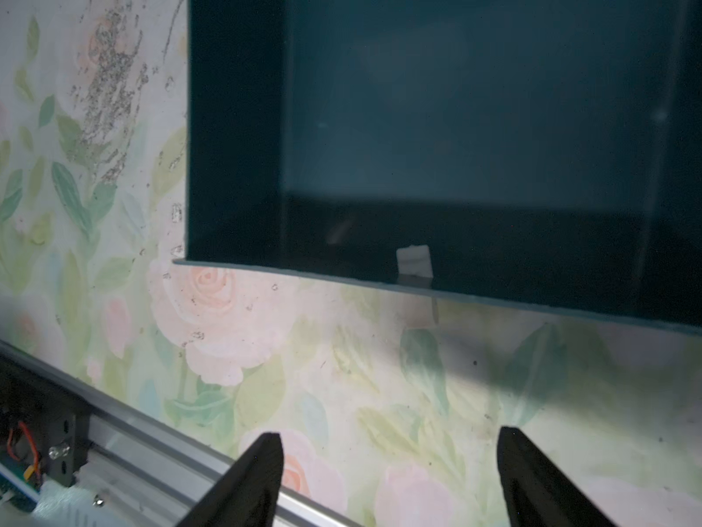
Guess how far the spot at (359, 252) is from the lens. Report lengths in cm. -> 16.2 cm.
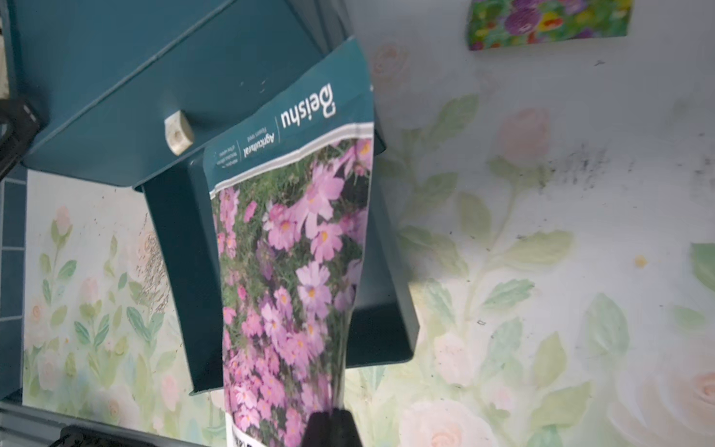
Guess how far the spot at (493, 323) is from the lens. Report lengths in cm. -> 30.6 cm.
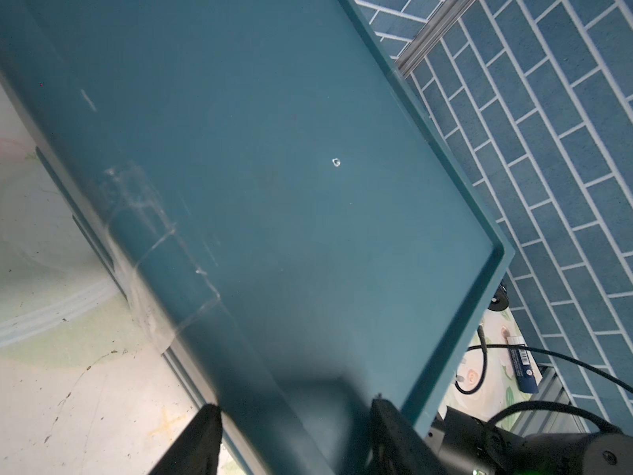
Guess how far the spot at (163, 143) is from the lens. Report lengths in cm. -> 8.5 cm.
